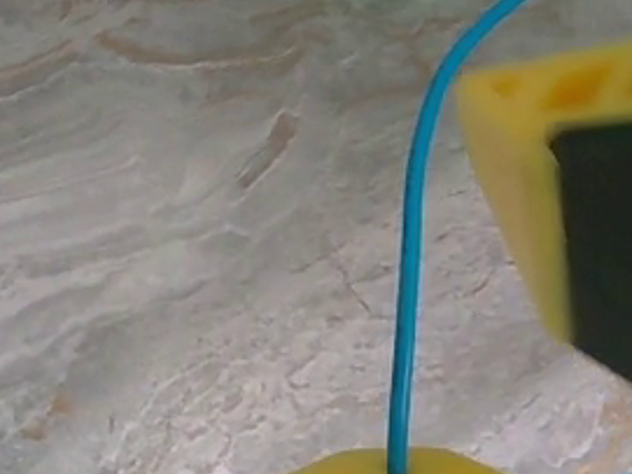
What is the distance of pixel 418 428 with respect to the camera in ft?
0.749

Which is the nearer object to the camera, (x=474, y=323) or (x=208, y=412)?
(x=208, y=412)

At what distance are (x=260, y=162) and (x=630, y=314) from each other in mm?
131

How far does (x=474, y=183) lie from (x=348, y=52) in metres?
0.050

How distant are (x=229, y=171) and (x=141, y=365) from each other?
0.051 m

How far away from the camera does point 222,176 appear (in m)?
0.227

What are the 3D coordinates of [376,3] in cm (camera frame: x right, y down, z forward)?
(1.7, -6.6, 25.3)

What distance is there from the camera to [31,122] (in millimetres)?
215

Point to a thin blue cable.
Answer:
(416,232)

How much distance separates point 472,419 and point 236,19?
11.9cm

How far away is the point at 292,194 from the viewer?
0.232m

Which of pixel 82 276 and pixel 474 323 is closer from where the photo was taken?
pixel 82 276

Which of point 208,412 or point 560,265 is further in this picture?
point 208,412

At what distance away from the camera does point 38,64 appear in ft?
0.716

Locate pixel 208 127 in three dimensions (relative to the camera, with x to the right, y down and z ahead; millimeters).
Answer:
(-26, -27, 228)

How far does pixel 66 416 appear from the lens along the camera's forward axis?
203 millimetres

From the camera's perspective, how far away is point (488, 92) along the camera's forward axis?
12.6 cm

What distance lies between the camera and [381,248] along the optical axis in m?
0.236
